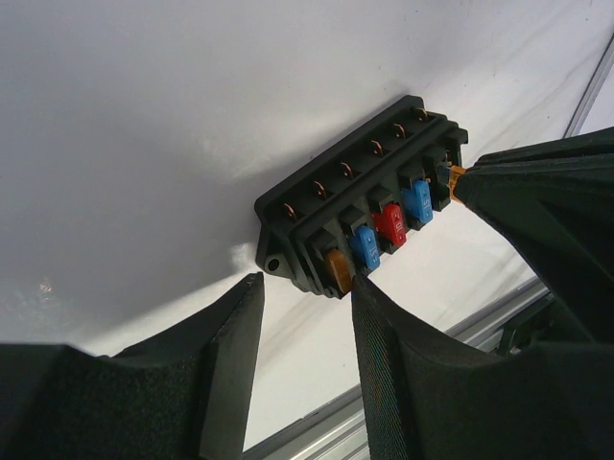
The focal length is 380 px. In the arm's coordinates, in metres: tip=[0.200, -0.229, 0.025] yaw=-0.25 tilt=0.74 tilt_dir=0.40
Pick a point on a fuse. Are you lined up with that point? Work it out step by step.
Fuse: at (363, 243)
Where the gripper would land, going straight down: (281, 268)
Error right in the image ~ 0.022 m
Error up in the image ~ 0.014 m
Image right, in the arm's axes = (cos(yaw), sin(yaw)) = (cos(-0.25), sin(-0.25)) = (0.969, -0.247)
Image up, in the arm's axes = (-sin(yaw), cos(yaw)) = (0.247, 0.969)
Move = error right * image right + error up * image up = 0.022 * (0.969, -0.247) + 0.014 * (0.247, 0.969) = (0.025, 0.008) m
New position = tip + move = (0.200, -0.229) + (0.025, 0.008) = (0.225, -0.221) m
Distance to move = sqrt(0.025**2 + 0.008**2) = 0.026 m
Lined up (within 0.02 m)? 0.026 >= 0.02, so no
